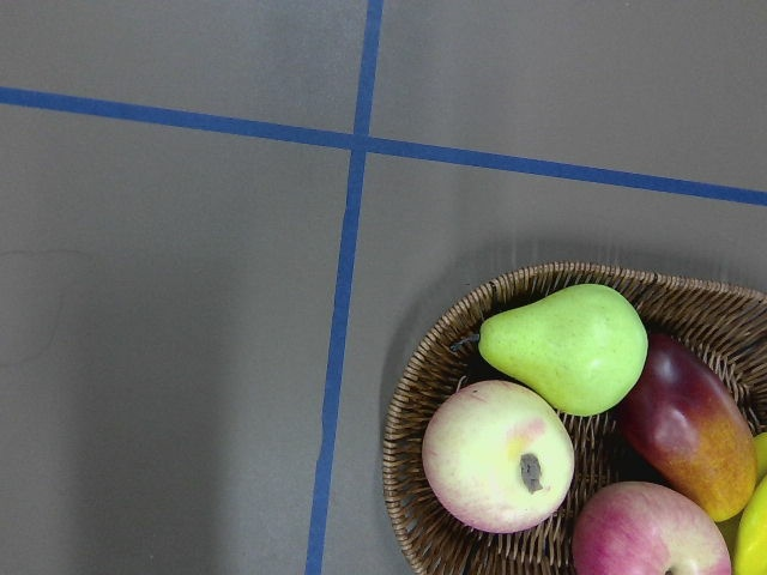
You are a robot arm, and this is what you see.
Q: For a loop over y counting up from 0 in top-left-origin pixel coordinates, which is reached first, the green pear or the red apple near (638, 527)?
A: the green pear
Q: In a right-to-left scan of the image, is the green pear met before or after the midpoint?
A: before
